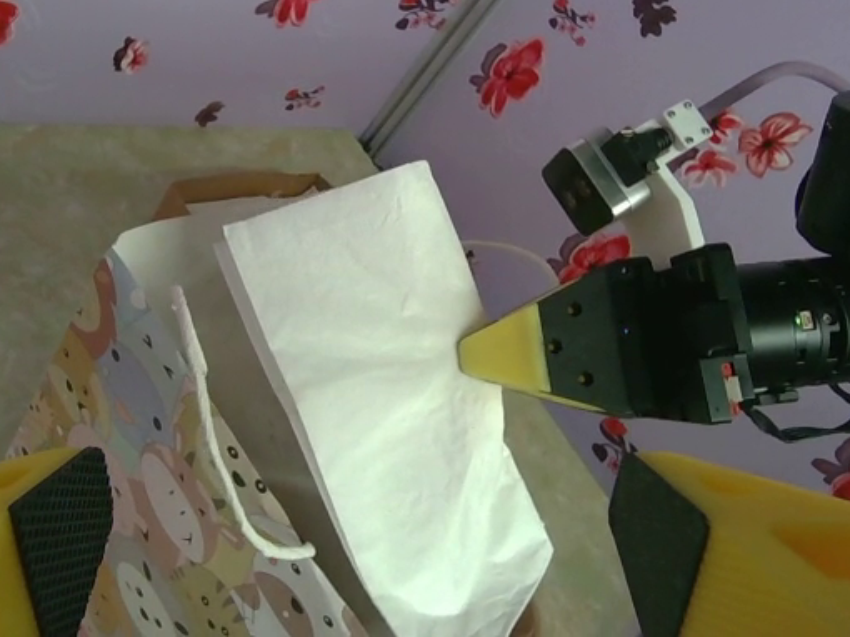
The distance from the camera to the white paper bag located at (354, 290) is 27.2 centimetres.
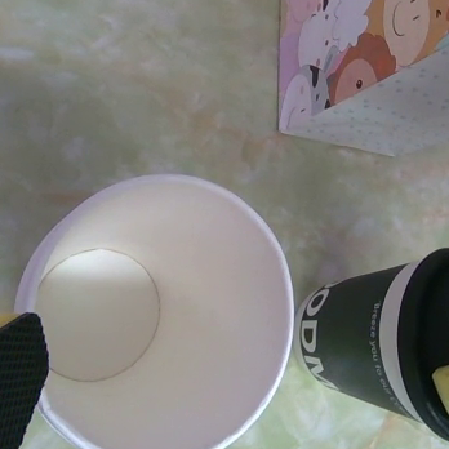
The distance from the camera to the cup located at (377, 332) is 24.5 centimetres.
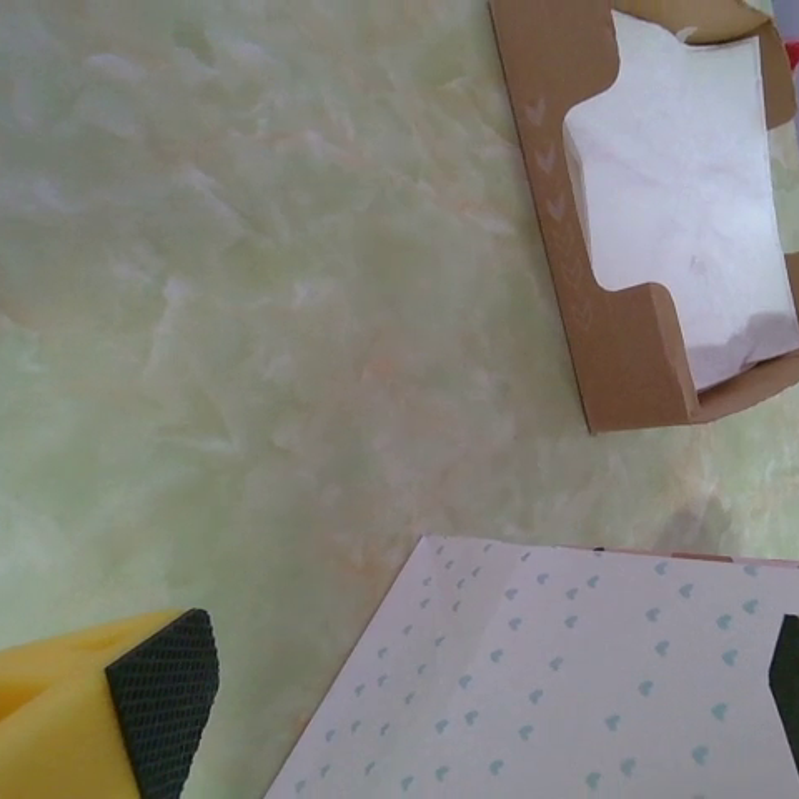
The distance from the camera to the brown cardboard box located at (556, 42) is 27.4 centimetres.
